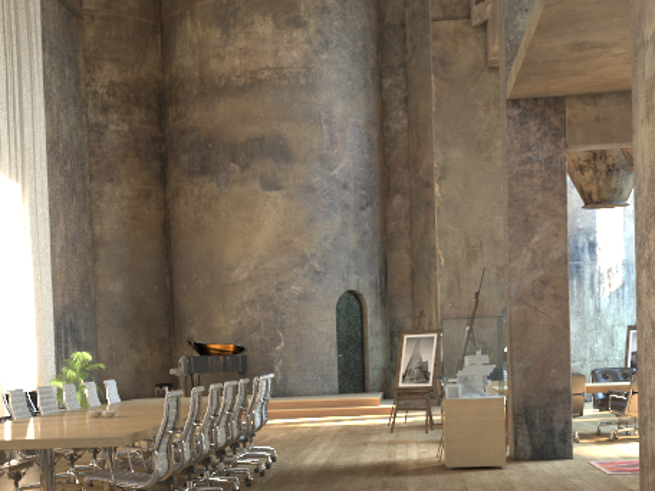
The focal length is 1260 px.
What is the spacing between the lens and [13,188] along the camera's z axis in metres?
21.9

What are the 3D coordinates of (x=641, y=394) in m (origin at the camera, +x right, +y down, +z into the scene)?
(1.72, 0.83, 7.11)

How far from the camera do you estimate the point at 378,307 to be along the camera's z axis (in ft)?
94.2

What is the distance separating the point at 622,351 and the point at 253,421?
1581cm

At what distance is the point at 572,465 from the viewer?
1293 centimetres

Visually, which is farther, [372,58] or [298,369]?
[372,58]

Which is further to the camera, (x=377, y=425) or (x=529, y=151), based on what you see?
(x=377, y=425)

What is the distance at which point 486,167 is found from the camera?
2094 centimetres

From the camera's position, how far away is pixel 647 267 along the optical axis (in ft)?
22.7

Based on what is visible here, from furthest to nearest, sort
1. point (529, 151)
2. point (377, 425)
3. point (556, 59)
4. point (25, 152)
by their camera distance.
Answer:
point (25, 152), point (377, 425), point (529, 151), point (556, 59)

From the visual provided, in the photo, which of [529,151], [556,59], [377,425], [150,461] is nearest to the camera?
[150,461]

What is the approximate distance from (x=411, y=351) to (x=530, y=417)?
5642 millimetres

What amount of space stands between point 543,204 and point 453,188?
23.2ft

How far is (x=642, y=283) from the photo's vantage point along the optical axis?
7.05 metres

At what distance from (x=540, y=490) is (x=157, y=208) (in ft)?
64.3

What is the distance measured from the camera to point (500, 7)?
14416 millimetres

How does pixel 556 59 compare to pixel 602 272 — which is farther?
pixel 602 272

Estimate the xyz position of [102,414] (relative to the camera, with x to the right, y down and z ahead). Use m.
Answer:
(-1.88, 1.40, 10.41)

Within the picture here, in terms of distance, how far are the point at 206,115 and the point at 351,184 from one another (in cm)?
352

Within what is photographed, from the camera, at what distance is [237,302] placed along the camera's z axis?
27622 mm

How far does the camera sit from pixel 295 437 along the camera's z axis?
18839 millimetres

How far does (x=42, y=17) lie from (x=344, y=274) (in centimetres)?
831

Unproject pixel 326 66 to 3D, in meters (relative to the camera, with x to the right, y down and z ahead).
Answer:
(-0.06, -3.79, 28.21)
